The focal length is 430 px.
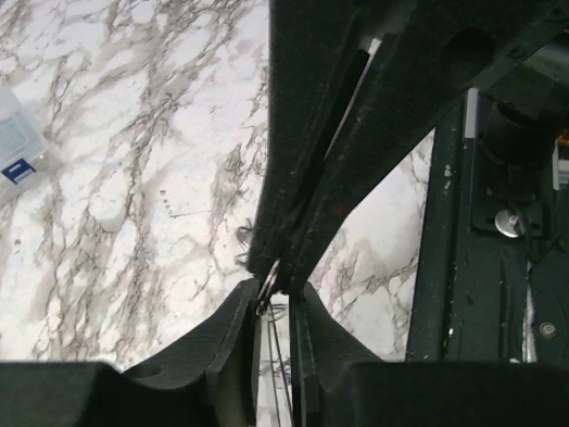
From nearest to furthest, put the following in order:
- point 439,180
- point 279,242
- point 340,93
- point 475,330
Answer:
point 340,93, point 279,242, point 475,330, point 439,180

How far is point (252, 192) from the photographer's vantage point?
1.468ft

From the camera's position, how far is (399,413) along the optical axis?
0.098 feet

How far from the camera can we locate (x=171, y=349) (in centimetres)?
8.6

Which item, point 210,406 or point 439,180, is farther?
point 439,180

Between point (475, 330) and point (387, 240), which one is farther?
point (387, 240)

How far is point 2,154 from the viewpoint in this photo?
0.472 metres

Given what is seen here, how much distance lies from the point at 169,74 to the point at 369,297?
39.1 centimetres

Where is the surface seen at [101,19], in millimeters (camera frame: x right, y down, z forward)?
(-274, -291, 658)

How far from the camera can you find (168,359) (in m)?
0.079

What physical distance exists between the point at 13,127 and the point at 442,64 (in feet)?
1.778

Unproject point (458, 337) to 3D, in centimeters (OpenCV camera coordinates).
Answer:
(14.4, 10.2, 34.1)

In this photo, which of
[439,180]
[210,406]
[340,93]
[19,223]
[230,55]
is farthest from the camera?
[230,55]

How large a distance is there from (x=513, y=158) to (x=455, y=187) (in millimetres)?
57

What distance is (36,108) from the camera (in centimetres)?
57.6

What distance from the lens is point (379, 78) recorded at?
0.076 meters

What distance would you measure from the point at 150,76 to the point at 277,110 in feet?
1.759

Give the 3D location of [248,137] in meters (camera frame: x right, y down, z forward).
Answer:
(-0.041, -0.085, 0.488)

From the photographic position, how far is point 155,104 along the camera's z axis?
0.541 metres

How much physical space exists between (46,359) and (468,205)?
420 millimetres

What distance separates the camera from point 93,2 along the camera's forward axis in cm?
68.4

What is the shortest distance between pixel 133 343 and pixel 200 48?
394 mm

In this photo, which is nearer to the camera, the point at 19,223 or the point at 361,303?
the point at 361,303
